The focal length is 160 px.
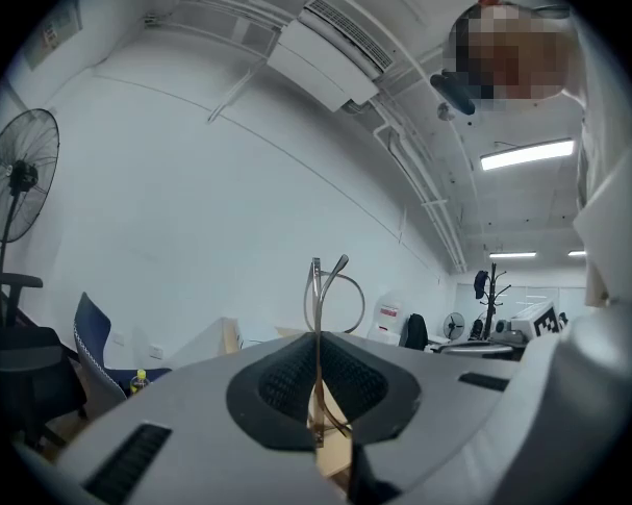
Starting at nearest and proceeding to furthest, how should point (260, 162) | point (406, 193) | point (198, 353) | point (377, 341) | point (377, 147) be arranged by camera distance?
point (198, 353), point (260, 162), point (377, 341), point (377, 147), point (406, 193)

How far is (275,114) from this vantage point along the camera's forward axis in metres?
1.13

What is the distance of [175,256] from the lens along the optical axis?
766 mm

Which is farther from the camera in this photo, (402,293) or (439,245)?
(439,245)

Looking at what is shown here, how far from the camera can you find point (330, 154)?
4.805 feet

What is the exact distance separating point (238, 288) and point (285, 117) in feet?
5.11

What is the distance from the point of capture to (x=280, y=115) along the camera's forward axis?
1161 mm

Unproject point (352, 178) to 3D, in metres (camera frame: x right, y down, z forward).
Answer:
(0.406, -0.823, 1.629)

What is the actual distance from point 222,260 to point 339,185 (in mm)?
1269

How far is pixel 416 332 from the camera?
1971 millimetres

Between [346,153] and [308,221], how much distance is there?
1.00m

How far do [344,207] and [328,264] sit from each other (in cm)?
60.2

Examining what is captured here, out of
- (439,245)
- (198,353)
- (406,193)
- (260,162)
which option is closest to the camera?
(198,353)

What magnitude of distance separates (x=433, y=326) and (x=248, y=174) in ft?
15.51

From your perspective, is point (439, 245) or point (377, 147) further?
point (439, 245)

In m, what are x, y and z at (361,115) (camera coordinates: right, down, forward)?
(0.579, -1.722, 1.553)

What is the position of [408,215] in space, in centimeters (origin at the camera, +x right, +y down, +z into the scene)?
(154.4, -62.4, 236.9)

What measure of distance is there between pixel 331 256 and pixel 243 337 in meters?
1.00

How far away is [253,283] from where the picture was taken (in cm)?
103.9

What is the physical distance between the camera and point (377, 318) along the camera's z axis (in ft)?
5.67

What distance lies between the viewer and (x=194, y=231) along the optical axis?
2.732 feet

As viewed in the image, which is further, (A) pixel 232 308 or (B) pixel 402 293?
(B) pixel 402 293

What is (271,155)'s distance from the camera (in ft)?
3.67
